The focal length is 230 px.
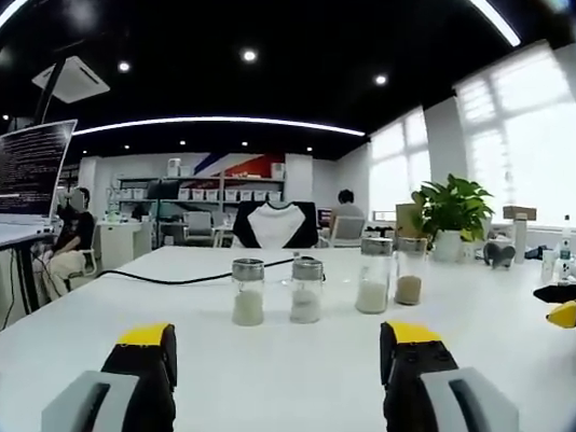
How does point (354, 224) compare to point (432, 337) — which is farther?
point (354, 224)

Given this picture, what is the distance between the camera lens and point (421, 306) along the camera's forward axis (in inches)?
13.31

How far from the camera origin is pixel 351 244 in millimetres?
2654

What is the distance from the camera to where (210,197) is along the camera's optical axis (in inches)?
192.50

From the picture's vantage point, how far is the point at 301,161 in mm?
5368

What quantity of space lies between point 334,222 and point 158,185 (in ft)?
9.300

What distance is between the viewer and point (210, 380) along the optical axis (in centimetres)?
15.7

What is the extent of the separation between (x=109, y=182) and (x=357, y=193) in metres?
5.961

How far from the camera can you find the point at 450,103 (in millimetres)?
2069

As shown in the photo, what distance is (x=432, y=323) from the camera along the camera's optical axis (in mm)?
266

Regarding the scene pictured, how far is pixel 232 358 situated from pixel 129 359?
170 millimetres

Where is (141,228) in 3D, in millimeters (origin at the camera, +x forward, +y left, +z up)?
(3296, 2501, -197)

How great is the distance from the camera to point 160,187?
10.742 ft

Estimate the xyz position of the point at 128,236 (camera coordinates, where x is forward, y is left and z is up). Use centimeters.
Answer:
(271.0, 232.4, -27.5)

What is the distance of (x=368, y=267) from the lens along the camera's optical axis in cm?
33.5

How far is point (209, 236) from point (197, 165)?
6.158 ft

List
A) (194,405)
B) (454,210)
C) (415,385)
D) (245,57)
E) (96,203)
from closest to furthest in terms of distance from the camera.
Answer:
(415,385) < (194,405) < (454,210) < (245,57) < (96,203)

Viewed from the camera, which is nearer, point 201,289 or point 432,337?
point 432,337

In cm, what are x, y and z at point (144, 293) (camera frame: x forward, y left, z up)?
(34.7, 27.2, -14.5)

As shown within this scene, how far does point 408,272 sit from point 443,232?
574mm

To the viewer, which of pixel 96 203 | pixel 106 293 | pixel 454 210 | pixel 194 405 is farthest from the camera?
pixel 96 203

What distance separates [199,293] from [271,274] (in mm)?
232

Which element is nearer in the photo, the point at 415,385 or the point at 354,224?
the point at 415,385
